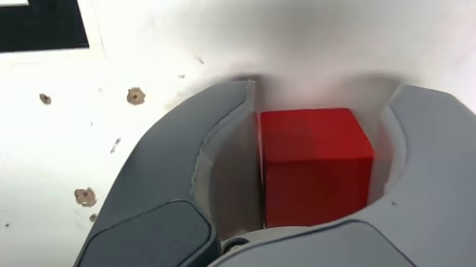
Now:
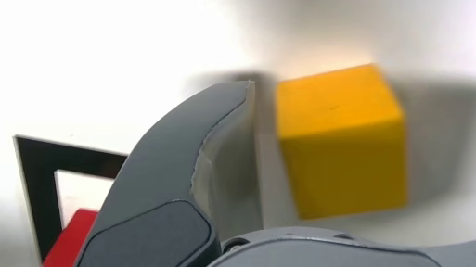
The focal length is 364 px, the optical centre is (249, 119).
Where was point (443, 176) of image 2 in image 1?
out of view
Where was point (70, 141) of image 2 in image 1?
out of view
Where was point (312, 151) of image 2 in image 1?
moved
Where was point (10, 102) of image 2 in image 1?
out of view
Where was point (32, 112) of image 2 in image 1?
out of view
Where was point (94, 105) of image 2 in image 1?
out of view
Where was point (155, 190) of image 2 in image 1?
on the gripper
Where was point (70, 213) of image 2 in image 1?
out of view
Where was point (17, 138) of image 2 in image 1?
out of view
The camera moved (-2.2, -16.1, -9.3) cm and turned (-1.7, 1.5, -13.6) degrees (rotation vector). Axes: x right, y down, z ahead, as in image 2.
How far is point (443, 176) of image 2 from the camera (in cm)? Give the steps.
Same point in image 1: out of view, so can't triangulate
Depth: about 17.3 cm
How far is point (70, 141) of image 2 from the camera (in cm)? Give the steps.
Same point in image 1: out of view, so can't triangulate
Depth: about 17.3 cm
